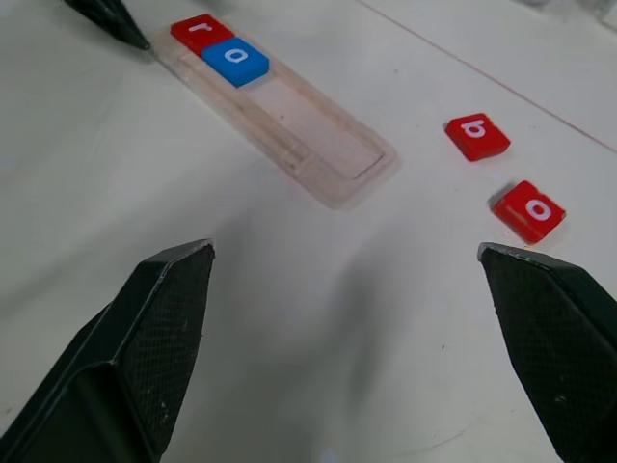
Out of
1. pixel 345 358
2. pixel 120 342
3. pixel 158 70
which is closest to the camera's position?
pixel 120 342

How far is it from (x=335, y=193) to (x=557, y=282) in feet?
0.585

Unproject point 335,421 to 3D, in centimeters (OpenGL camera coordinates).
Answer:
(1.5, -8.8, -17.4)

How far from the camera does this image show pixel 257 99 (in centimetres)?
27.5

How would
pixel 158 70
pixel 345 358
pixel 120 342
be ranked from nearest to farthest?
pixel 120 342 < pixel 345 358 < pixel 158 70

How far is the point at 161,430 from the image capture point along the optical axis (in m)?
0.068

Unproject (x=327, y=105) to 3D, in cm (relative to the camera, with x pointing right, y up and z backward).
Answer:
(1.8, 9.6, -29.0)

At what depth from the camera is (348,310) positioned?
8.03 inches

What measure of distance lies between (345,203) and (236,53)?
14.7 cm

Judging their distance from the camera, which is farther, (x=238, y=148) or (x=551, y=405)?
(x=238, y=148)

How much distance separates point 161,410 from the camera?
0.068 m

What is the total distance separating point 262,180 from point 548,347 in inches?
7.37

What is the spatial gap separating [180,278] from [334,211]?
165mm

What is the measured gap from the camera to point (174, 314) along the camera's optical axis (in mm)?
74

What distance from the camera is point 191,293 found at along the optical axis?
0.274 ft

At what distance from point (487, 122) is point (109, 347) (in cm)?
32.6

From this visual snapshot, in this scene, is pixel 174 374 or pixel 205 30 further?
pixel 205 30

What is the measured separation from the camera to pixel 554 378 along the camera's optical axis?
7.1 cm

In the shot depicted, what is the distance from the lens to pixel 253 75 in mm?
282

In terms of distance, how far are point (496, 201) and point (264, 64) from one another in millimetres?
198

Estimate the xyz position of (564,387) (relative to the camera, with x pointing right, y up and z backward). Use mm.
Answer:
(47, -29, -68)

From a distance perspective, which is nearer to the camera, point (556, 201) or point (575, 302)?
point (575, 302)

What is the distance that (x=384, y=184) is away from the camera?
25.9 centimetres
